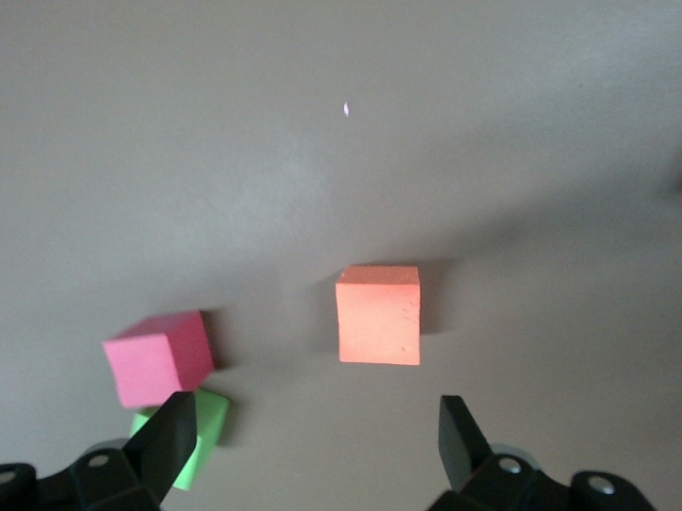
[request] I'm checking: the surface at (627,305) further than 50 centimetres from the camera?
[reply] no
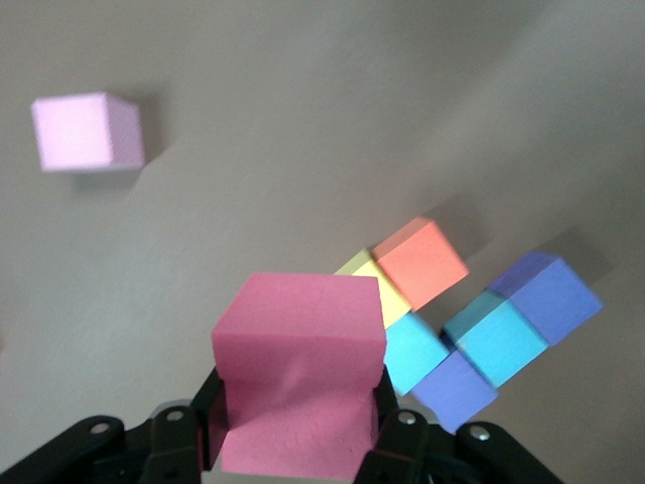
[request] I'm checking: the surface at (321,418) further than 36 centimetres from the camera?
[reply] no
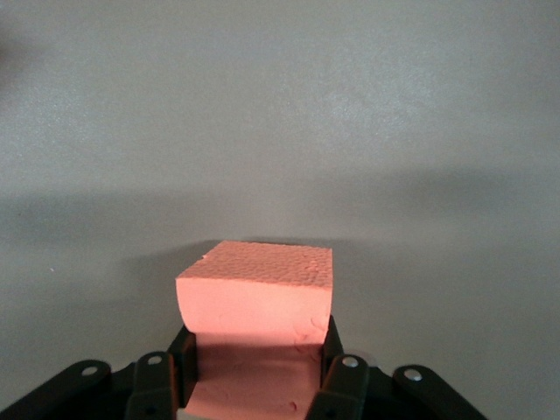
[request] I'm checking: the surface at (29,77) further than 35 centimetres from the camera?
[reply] no
